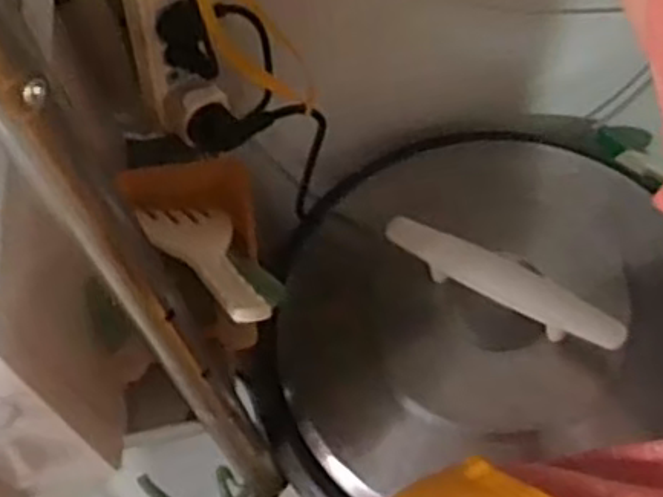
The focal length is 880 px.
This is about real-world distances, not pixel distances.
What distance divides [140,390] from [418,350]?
250 millimetres

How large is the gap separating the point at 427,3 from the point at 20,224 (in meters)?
0.515

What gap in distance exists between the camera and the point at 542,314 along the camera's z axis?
0.781 meters

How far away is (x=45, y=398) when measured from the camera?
1.884 feet

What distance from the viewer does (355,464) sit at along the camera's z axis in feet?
2.651

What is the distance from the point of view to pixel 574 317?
769 millimetres

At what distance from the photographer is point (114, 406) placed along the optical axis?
69.8cm

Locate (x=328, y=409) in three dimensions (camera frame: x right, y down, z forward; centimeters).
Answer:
(-0.1, 14.6, 82.3)

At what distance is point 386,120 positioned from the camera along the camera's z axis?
968mm

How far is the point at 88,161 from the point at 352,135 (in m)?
0.305

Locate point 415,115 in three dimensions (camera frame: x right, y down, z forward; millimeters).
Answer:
(94, -148, 957)

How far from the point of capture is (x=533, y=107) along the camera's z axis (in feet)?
2.953

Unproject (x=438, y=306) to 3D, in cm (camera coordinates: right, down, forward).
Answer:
(10.1, 5.3, 81.9)

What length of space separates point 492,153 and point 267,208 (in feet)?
0.875

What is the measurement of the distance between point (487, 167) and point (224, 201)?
313 millimetres

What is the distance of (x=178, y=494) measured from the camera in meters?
1.019

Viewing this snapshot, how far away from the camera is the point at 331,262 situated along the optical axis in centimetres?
86.0
